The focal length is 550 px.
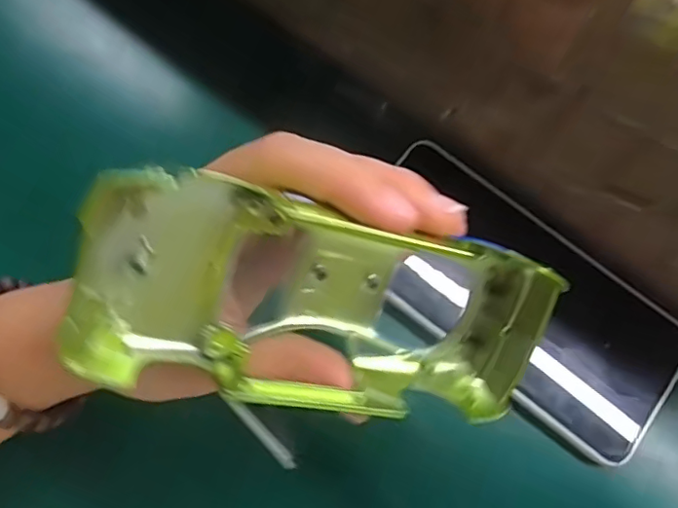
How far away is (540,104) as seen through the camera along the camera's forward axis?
0.216m

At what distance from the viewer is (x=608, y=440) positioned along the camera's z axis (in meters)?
0.252

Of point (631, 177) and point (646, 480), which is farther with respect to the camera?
point (646, 480)

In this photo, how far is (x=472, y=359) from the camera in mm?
188

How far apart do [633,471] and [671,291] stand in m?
0.253

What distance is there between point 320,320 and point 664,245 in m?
0.163

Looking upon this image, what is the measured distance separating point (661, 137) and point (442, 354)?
10.9 cm

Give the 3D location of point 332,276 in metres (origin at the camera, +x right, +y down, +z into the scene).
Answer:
(-0.002, 0.007, 0.176)

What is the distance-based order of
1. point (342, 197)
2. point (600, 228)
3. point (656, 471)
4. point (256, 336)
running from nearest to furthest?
1. point (342, 197)
2. point (256, 336)
3. point (600, 228)
4. point (656, 471)

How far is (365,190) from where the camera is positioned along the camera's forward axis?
135 mm

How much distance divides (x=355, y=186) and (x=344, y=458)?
0.359 m

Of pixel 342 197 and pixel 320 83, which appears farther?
pixel 320 83

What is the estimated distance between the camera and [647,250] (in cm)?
25.2

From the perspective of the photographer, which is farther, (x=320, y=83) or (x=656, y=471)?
(x=656, y=471)

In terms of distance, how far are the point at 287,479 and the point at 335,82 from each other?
31.5 centimetres

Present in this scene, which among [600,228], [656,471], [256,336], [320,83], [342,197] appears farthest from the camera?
[656,471]

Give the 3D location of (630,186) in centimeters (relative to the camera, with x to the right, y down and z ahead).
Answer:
(11.9, -2.8, 22.6)

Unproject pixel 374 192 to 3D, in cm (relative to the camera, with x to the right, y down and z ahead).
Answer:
(0.9, -1.5, 13.5)

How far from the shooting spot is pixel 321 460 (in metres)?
0.447

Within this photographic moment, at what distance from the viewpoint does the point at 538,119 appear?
8.68 inches

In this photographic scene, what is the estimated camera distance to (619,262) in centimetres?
27.4

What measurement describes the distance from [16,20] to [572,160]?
0.596 metres

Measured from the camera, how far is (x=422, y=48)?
0.239m
